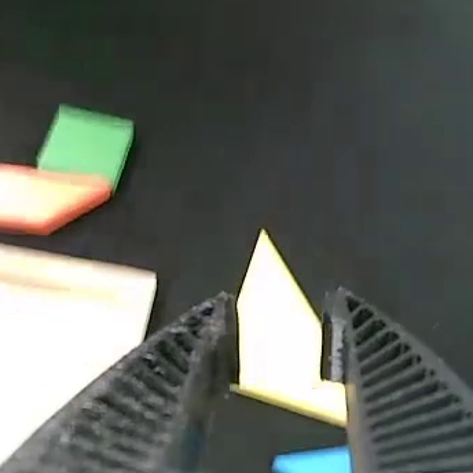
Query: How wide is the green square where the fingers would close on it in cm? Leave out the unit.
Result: 3.7
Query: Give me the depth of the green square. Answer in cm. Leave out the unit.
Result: 29.2
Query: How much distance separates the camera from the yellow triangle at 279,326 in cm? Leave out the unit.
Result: 26.3
